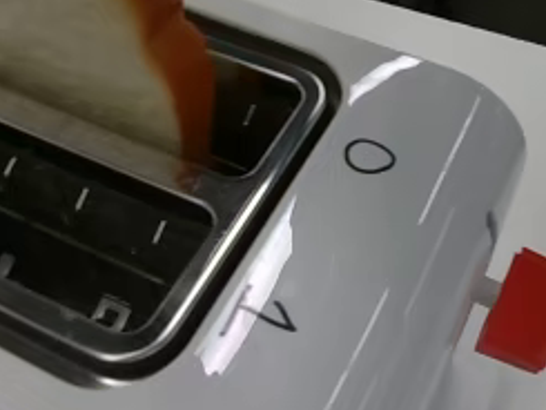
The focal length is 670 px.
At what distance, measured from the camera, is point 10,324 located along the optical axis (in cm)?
15.1

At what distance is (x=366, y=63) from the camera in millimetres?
191

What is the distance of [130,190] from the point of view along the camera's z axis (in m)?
0.180

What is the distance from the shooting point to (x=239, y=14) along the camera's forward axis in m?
0.205

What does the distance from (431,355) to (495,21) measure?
1.529m

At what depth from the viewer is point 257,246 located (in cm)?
15.8

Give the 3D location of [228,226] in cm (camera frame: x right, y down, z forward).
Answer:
(-1.1, 0.5, 16.1)

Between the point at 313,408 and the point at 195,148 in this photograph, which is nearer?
the point at 313,408

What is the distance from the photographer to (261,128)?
0.203 meters

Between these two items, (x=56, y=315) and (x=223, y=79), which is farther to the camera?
(x=223, y=79)

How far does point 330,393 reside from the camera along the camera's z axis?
140 millimetres

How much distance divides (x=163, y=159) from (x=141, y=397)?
0.065 m

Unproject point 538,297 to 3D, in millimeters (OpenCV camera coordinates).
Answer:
(77, 27, 195)

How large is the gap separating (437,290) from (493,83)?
352 millimetres

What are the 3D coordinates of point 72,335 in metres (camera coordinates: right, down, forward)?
(-0.044, 0.029, 0.148)

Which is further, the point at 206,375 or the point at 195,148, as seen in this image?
the point at 195,148

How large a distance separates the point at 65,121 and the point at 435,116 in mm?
100

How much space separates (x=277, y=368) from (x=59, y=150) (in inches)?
3.46

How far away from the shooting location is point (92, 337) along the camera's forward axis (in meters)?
0.147

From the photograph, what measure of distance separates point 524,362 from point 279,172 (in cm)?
8.8

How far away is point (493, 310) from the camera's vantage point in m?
0.194
